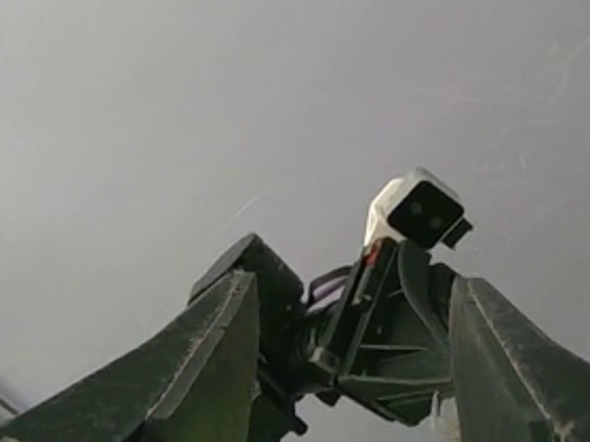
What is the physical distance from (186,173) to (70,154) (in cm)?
11.8

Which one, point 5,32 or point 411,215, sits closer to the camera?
point 411,215

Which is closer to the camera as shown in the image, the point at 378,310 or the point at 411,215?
the point at 378,310

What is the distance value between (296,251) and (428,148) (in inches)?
6.95

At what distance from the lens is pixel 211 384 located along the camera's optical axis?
105mm

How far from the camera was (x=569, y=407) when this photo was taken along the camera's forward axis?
3.29 inches

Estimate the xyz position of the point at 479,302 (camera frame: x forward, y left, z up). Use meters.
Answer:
(0.123, -0.028, -0.012)

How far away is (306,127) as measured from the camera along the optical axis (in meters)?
0.84

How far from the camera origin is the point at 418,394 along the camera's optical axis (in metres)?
0.46

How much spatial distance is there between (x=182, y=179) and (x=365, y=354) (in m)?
0.43

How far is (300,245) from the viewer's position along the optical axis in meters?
0.88

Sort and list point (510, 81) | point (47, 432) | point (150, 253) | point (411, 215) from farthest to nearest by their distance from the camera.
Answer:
1. point (150, 253)
2. point (510, 81)
3. point (411, 215)
4. point (47, 432)

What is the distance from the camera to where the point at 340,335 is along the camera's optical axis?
497 mm

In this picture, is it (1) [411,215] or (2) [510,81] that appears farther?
(2) [510,81]

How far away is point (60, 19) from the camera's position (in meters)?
0.82

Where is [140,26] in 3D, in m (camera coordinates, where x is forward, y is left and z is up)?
(0.817, 0.150, 0.191)

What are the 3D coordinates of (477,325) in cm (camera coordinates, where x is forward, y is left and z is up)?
(11.4, -2.5, -1.4)

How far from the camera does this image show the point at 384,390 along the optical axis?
0.47 m

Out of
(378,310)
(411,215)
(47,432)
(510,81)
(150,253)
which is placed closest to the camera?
(47,432)

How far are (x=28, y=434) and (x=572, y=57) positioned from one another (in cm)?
81.1

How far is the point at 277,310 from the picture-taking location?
0.56 m

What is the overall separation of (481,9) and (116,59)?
0.36 metres

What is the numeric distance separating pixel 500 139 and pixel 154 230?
37.1 cm
